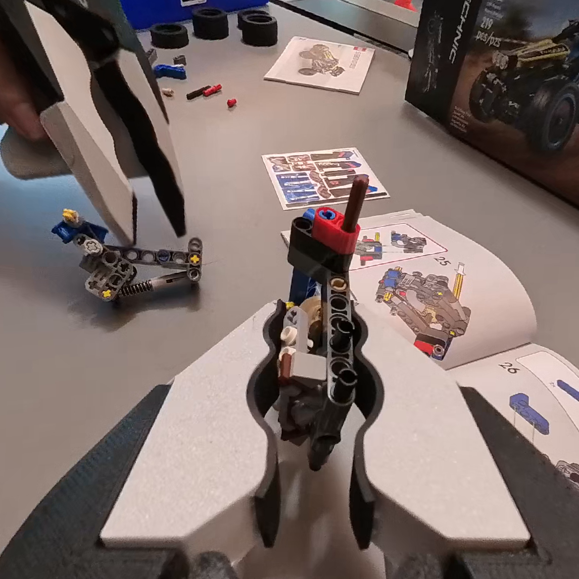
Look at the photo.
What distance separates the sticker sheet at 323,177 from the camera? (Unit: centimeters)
approx. 34.0 cm

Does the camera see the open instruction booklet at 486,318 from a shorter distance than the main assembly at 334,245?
no

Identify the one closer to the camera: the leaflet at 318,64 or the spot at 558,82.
the spot at 558,82

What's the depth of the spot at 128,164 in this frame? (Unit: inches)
approx. 10.4 in

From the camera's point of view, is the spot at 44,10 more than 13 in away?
no

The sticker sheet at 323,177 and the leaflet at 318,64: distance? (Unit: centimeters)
approx. 23.4 cm

